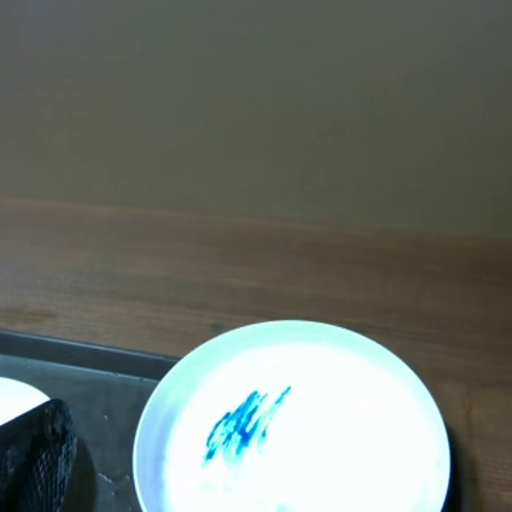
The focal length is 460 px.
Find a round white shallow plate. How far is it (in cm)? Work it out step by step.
Location: (292, 424)
Edge pixels: (142, 416), (440, 416)
Span in pixels = 440 − 142 = 298 px
Physical span ≈ 18.5 cm
Distance from the camera = focal length × physical span / span in pixels = 460 × 18.5 / 298 = 28.6 cm
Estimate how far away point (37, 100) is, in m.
0.61
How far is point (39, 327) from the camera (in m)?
0.41
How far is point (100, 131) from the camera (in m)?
0.62
